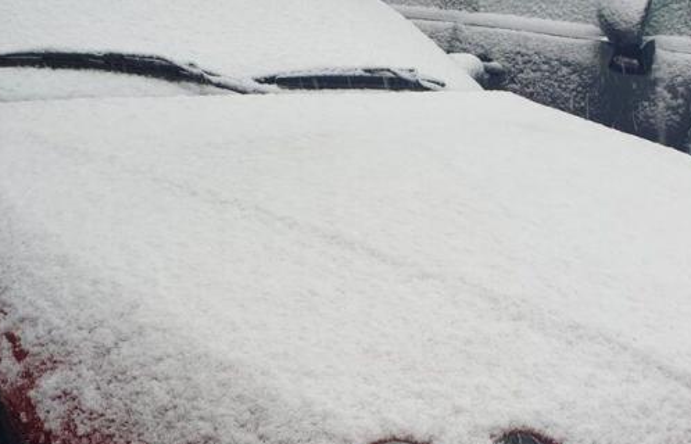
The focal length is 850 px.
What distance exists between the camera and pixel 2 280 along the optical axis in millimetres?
1400

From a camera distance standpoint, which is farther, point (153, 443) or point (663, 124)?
point (663, 124)

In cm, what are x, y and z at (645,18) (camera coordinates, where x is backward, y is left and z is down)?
(-381, -133, -90)

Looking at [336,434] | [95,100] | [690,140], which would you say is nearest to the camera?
[336,434]

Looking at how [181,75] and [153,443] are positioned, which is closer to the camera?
[153,443]

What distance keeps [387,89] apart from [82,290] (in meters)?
1.59

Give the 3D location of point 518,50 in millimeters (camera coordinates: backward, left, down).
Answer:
(-4518, -911, -906)

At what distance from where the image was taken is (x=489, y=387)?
47.0 inches

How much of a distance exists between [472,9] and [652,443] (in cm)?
389

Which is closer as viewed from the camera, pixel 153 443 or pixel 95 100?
pixel 153 443

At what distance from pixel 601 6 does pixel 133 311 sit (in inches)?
126

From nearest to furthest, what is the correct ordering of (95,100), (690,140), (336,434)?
(336,434), (95,100), (690,140)

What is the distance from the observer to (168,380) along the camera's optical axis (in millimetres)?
1179

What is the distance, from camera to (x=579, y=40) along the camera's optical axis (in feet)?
14.0

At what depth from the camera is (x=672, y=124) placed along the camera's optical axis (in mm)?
4001

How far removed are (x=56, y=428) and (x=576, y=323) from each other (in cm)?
82

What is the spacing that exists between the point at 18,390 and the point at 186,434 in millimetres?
337

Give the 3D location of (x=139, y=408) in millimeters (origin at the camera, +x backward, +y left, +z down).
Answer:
(-1181, 290, 263)

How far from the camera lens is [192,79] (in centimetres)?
230

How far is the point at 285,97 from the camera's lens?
2.34 metres

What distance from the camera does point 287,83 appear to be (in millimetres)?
2450

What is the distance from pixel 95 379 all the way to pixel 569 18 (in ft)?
12.3

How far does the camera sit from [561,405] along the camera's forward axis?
1.20m
